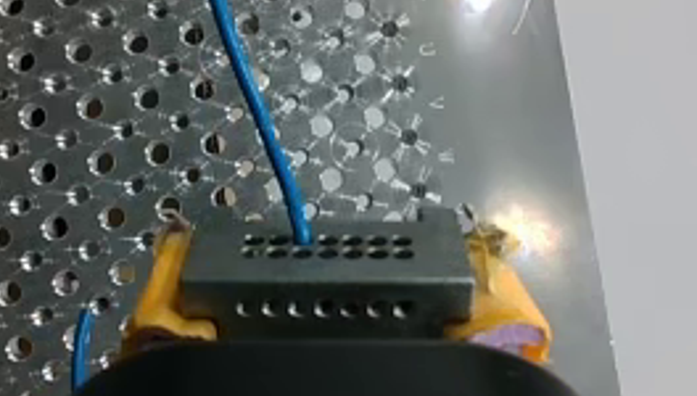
Q1. How far off is the spot at pixel <130, 281> from whoever took this picture?
A1. 29.7 centimeters

Q2. Depth to the spot at pixel <291, 146>, please.
A2. 30.0 centimeters

Q3. Not the pixel distance, the real one: how far is the spot at pixel <687, 146> from the spot at pixel <476, 25>?
A3. 10.0 centimeters

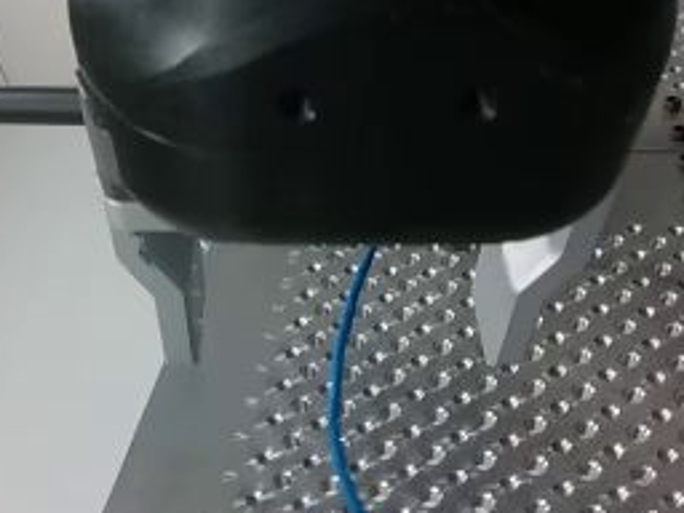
Q4. How far off is the spot at pixel <594, 343> from whoever took this picture?
A4. 37.7 centimeters

Q5. Depth to the spot at pixel <22, 252>, please.
A5. 157.5 centimeters

Q6. Not the pixel distance, the real one: how far is the spot at pixel <22, 252> from the spot at pixel <116, 372>?
A6. 40.8 centimeters

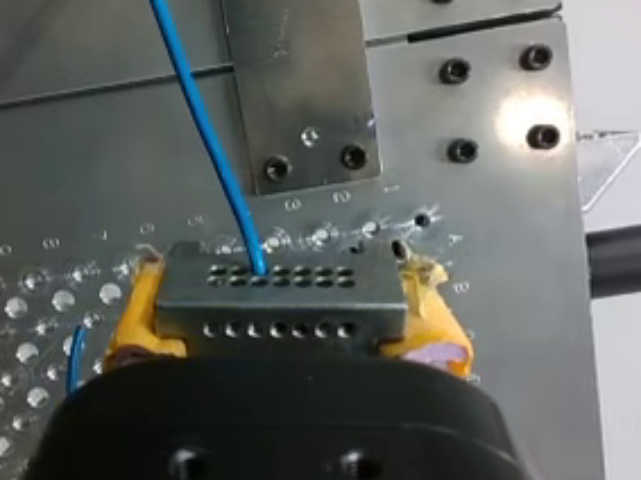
Q7. How far off is the spot at pixel <585, 180> from whoever took this picture?
A7. 30.3 centimeters

Q8. Depth to the grey connector at <277, 309>, please.
A8. 11.4 centimeters

Q9. Not the pixel distance, the real one: how far is the spot at pixel <73, 361> from the grey connector at <277, 309>?
A9. 19.8 centimeters

